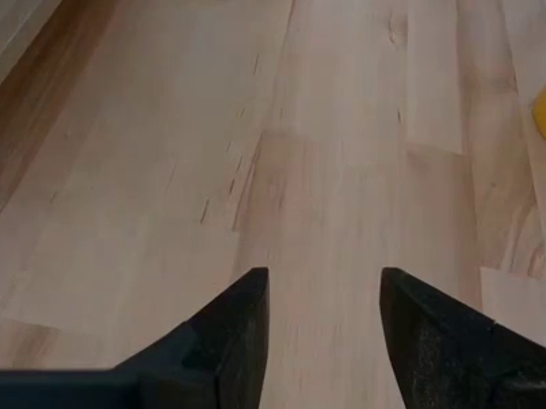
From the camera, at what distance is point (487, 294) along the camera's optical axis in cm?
23.9

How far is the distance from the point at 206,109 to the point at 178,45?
54mm

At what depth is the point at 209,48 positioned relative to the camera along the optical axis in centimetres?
29.0

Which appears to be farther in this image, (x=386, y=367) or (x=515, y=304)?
(x=515, y=304)

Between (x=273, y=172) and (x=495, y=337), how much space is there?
0.192 m

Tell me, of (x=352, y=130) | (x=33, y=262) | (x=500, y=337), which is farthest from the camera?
(x=352, y=130)

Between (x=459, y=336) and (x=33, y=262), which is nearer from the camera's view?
(x=459, y=336)

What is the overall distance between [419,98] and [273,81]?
10.4 centimetres

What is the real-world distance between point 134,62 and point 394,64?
0.588ft

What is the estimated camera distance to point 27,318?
19.3 centimetres

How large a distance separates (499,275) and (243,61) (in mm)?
206

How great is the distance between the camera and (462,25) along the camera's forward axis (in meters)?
0.358

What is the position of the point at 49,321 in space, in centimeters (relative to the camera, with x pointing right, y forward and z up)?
(-9.8, 19.4, -5.1)

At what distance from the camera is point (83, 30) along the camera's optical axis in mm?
278

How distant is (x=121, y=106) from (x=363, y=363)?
0.192 meters

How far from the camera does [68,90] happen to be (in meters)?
0.255

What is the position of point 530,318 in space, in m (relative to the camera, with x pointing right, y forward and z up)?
(0.144, 0.237, -0.064)

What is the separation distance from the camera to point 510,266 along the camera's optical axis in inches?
9.88

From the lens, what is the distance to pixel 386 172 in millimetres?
268

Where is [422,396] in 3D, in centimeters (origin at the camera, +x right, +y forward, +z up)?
(2.8, 8.0, -3.6)

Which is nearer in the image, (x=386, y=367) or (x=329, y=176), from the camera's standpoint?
(x=386, y=367)

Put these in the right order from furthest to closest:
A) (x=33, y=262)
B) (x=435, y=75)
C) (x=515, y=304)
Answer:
1. (x=435, y=75)
2. (x=515, y=304)
3. (x=33, y=262)

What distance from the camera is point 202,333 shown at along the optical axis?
0.071m
